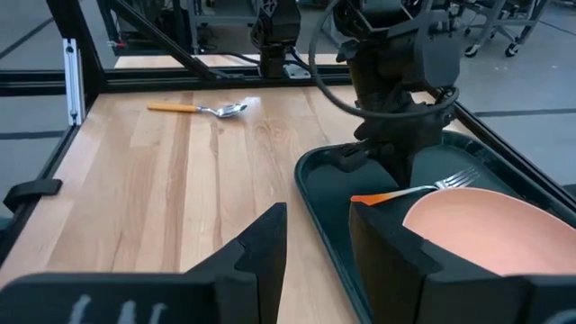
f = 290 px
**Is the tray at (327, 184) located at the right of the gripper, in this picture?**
yes

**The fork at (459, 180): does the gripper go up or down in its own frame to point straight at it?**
down

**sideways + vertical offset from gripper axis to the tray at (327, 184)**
right: 4.3 centimetres, then down: 12.3 centimetres

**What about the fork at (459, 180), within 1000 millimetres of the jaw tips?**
yes

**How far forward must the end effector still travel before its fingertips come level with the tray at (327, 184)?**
approximately 28.8 centimetres

